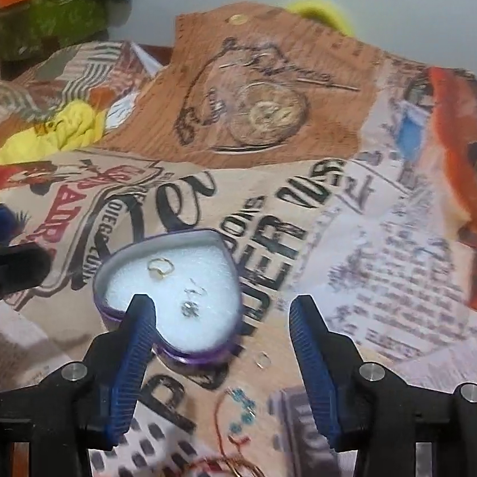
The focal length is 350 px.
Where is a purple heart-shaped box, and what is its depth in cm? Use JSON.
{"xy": [128, 264], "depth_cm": 24.6}
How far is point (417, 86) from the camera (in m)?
0.594
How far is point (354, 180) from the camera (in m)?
0.359
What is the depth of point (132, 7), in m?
1.461
